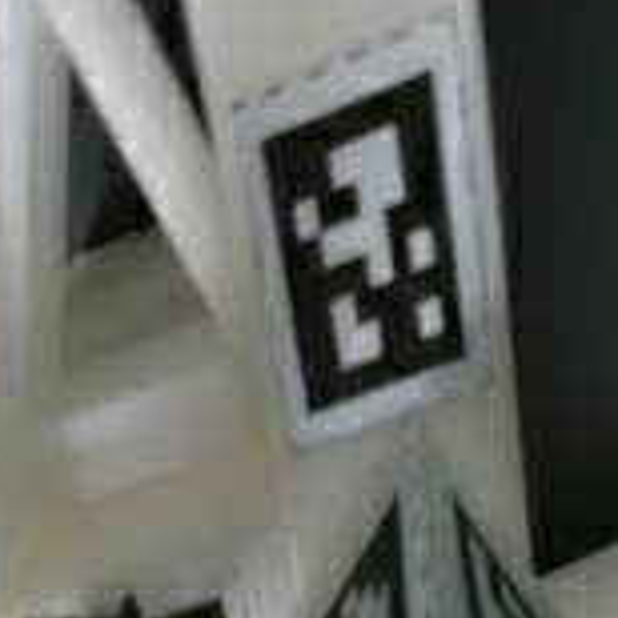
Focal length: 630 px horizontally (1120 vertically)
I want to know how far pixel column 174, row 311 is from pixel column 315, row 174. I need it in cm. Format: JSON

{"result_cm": 2.8}

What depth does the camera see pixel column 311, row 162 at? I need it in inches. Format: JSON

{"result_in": 2.8}

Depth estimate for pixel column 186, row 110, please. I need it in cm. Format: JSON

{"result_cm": 8.1}

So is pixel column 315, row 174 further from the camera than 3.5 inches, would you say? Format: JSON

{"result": false}

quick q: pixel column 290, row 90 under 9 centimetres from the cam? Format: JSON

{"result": true}

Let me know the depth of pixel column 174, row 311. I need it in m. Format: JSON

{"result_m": 0.090}

